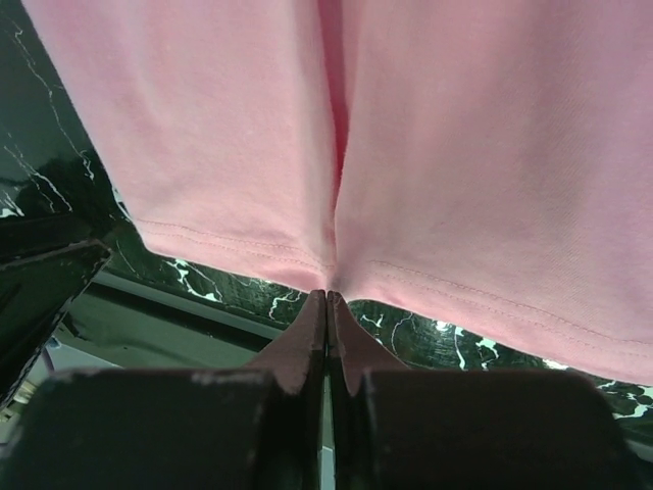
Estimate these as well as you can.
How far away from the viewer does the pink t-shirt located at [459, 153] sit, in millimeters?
Estimated at 113 mm.
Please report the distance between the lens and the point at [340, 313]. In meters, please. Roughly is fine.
About 0.12 m.
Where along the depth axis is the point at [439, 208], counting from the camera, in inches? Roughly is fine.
Somewhere near 5 in.
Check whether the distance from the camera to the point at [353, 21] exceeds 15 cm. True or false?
False
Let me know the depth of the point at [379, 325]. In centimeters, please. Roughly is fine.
19 cm from the camera.
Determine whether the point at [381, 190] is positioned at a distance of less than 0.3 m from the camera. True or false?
True
